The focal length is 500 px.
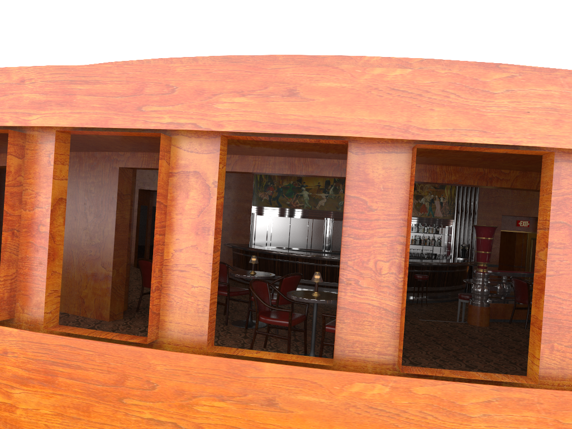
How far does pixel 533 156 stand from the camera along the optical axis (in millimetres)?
4525

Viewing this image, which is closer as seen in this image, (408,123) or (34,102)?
(408,123)

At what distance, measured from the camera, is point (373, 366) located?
10.8 ft

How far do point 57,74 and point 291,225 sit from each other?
12.1m

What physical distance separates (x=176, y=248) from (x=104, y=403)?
3.80 feet

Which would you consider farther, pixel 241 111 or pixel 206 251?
pixel 206 251

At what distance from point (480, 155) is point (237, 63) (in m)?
3.11

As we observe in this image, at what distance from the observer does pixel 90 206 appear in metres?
6.74

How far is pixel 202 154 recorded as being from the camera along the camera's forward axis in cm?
347

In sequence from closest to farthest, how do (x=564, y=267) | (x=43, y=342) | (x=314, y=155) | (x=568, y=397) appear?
(x=568, y=397) → (x=564, y=267) → (x=43, y=342) → (x=314, y=155)

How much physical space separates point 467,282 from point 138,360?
296 inches

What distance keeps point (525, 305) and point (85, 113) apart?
25.9 feet

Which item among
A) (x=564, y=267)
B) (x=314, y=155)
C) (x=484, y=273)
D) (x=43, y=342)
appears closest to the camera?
(x=564, y=267)

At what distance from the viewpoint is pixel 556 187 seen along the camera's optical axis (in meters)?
3.21

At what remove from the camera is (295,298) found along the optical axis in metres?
5.15

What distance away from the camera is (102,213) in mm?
6648

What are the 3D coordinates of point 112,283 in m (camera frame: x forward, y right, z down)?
(6.58, -2.30, 0.83)

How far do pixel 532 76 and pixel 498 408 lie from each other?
2.02 m

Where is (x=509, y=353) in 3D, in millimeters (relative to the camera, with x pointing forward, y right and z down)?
(6320, 2847, 1683)

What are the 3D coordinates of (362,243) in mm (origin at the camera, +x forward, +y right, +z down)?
(3294, 507, 149)

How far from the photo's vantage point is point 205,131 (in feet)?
11.4

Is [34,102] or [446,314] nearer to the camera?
[34,102]

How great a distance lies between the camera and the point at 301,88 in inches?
123
